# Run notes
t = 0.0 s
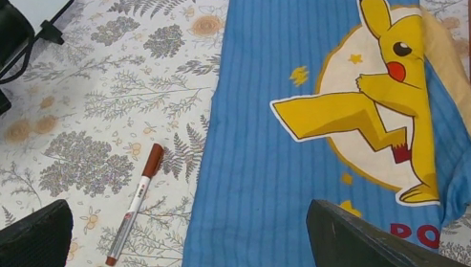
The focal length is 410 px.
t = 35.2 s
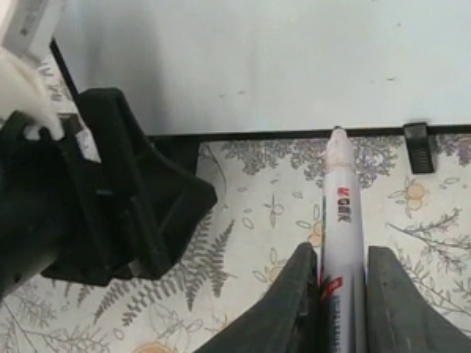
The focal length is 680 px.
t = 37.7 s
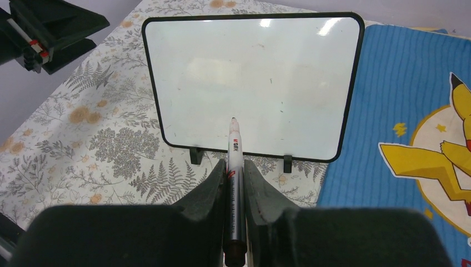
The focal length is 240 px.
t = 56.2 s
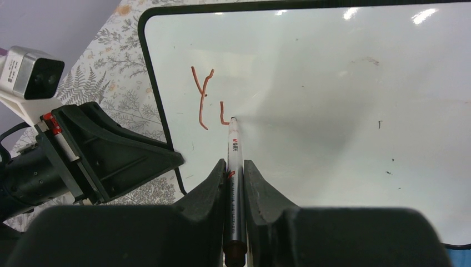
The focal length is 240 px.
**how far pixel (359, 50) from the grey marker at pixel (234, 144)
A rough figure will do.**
approx. 0.11 m

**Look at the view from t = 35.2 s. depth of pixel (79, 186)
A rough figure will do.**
approx. 0.33 m

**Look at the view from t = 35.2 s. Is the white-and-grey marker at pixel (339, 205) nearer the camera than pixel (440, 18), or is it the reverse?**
the white-and-grey marker at pixel (339, 205)

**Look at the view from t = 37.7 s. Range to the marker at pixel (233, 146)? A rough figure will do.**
approx. 0.17 m

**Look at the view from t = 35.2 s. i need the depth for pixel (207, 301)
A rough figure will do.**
approx. 0.42 m

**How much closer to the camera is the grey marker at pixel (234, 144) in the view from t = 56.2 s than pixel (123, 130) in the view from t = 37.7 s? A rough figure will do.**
0.33 m

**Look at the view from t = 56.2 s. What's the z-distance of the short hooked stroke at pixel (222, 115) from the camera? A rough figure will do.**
approx. 0.21 m

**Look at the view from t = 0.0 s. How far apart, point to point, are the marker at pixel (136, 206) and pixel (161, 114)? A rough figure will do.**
approx. 0.12 m

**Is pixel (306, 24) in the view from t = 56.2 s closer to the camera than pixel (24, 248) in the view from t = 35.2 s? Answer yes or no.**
yes

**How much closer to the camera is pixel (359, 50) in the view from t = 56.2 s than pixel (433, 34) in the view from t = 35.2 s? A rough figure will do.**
0.18 m

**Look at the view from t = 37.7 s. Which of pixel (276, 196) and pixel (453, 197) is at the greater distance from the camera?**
pixel (453, 197)

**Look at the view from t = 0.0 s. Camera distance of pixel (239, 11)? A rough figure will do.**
approx. 0.55 m

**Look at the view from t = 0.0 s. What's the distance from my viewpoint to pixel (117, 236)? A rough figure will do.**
approx. 0.41 m

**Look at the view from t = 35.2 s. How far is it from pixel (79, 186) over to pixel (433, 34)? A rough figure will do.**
approx. 0.19 m

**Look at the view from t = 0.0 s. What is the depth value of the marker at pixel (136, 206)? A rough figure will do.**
approx. 0.43 m

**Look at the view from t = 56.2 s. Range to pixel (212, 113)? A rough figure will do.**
approx. 0.21 m

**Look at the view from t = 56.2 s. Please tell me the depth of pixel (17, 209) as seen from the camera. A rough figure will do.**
approx. 0.24 m

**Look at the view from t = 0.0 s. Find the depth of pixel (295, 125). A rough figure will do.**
approx. 0.44 m

